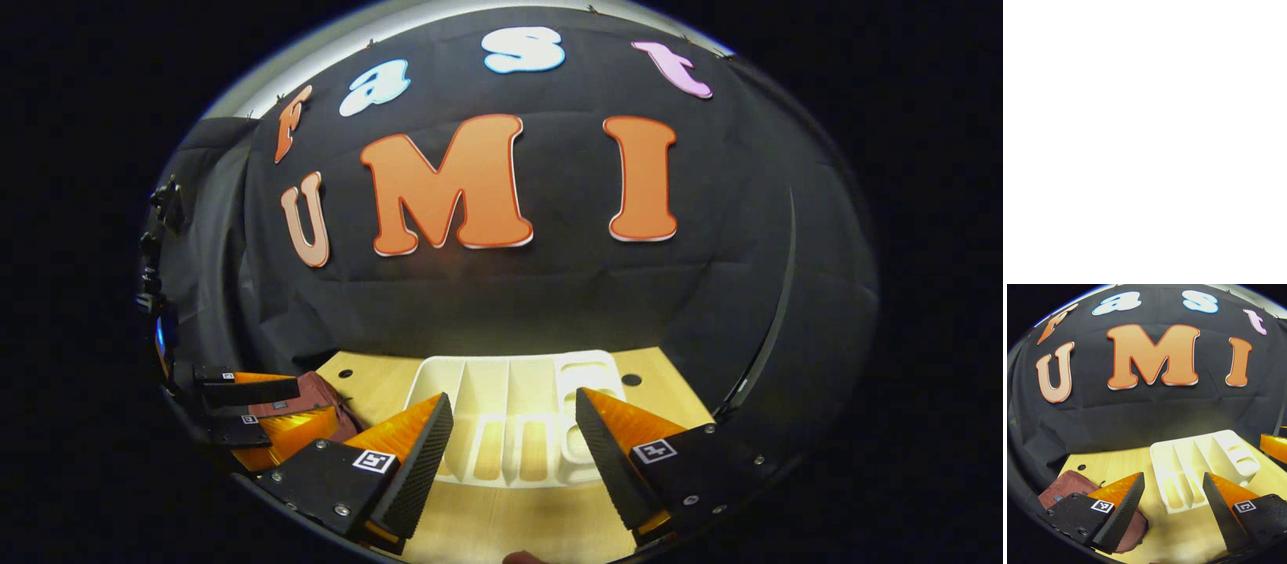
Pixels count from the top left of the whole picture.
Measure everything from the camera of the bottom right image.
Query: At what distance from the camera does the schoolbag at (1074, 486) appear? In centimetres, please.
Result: 37.4 centimetres.
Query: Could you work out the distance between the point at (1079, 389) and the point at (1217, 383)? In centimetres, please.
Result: 63.6 centimetres.
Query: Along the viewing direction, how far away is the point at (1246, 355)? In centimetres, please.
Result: 39.1 centimetres.
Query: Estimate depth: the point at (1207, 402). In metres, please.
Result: 0.567 metres.
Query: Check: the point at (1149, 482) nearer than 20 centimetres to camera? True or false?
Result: False.
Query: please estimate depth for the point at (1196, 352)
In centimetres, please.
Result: 41.5 centimetres.
